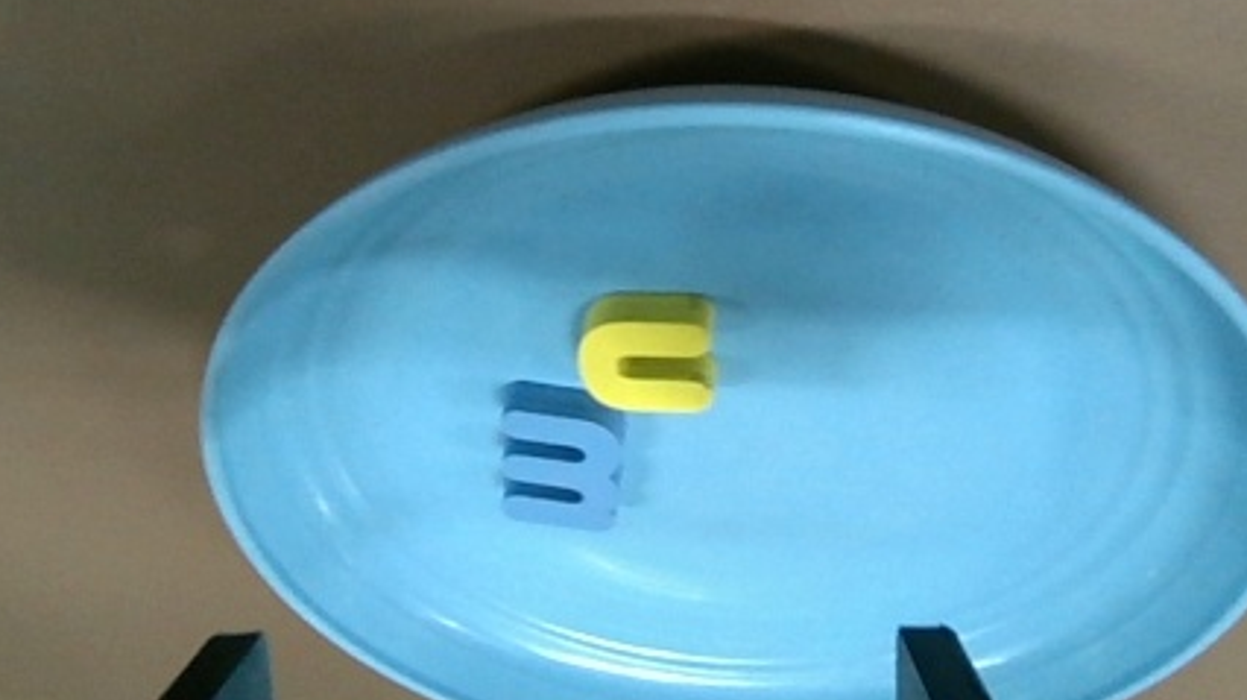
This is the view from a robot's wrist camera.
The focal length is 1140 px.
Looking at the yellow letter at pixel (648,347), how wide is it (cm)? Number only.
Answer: 2.3
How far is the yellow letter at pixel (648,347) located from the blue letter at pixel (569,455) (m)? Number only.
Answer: 0.038
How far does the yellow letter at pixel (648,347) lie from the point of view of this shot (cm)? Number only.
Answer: 19.9
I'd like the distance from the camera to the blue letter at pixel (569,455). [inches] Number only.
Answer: 8.8
